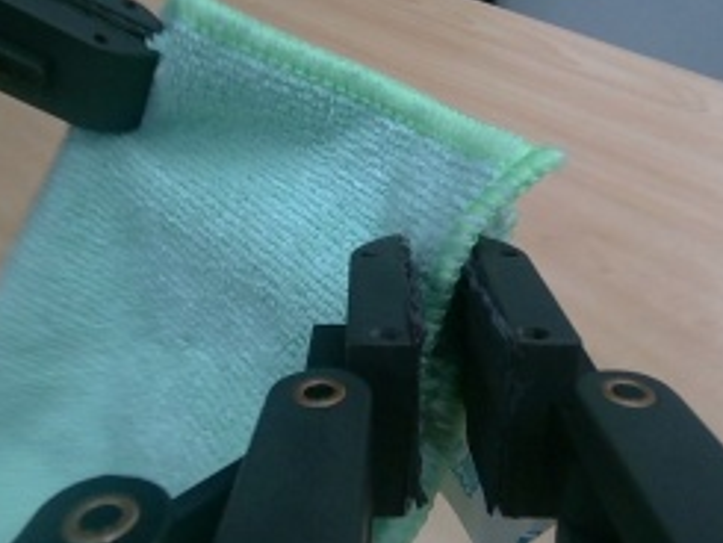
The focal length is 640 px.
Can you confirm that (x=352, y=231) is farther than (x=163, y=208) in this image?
No

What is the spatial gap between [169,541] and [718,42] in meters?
1.823

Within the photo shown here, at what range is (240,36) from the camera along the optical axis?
0.132m

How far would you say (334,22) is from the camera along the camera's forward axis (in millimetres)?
440

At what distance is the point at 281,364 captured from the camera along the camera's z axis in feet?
0.380

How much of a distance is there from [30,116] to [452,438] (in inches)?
12.82

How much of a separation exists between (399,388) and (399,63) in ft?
1.161

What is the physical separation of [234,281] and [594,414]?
85 millimetres

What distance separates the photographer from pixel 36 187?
29.4 centimetres

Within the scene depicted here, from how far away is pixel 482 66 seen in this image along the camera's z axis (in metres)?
0.398

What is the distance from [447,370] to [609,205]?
0.757 feet

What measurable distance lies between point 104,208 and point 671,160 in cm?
28.3

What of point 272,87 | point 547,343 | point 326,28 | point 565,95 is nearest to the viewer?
point 547,343

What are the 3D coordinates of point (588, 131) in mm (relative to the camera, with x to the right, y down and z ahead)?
(124, -76, 344)

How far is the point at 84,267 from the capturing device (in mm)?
158

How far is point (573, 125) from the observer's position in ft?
1.137

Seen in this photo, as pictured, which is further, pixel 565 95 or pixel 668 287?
pixel 565 95

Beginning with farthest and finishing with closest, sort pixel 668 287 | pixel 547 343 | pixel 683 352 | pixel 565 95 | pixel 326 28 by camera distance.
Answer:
pixel 326 28, pixel 565 95, pixel 668 287, pixel 683 352, pixel 547 343

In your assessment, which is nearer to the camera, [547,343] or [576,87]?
[547,343]

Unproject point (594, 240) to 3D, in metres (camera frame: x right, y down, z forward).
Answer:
(0.102, -0.014, 0.276)

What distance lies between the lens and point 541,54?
0.412 meters

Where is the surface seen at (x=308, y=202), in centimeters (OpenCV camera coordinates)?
(-1.0, -1.3, 12.3)

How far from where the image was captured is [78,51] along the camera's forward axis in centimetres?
13.1
